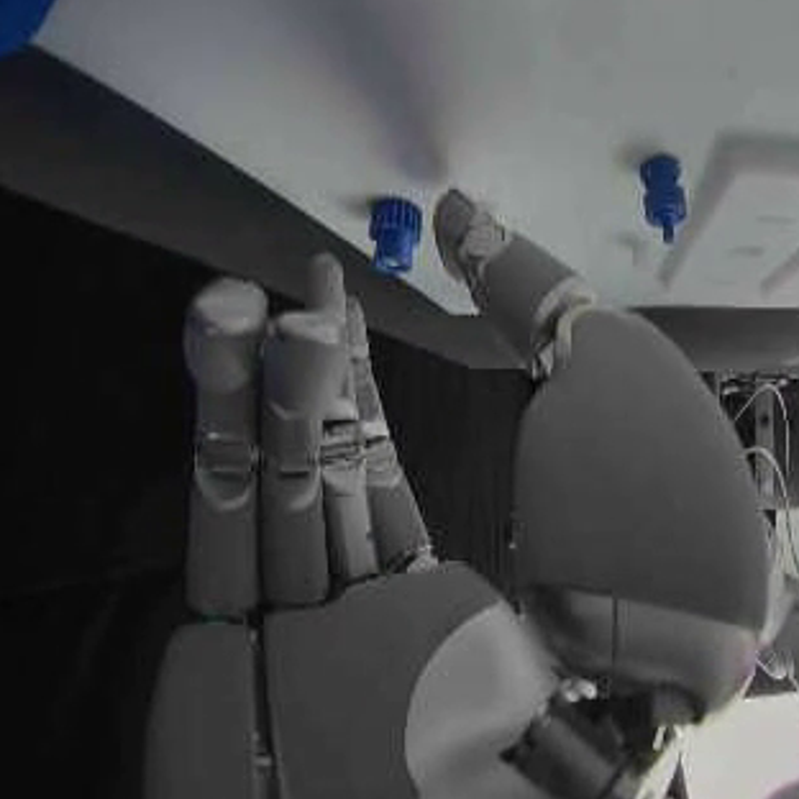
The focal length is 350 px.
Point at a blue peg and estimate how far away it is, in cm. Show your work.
Location: (398, 231)
Endpoints: (370, 235), (421, 235)
Apparent size = 421 − 370 = 51 px
Actual size ≈ 2.1 cm
Distance = focal length × actual size ÷ apparent size = 350 × 2.1 ÷ 51 = 14.4 cm
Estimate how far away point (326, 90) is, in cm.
8.2
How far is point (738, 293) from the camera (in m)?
0.174
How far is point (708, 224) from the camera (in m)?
0.105
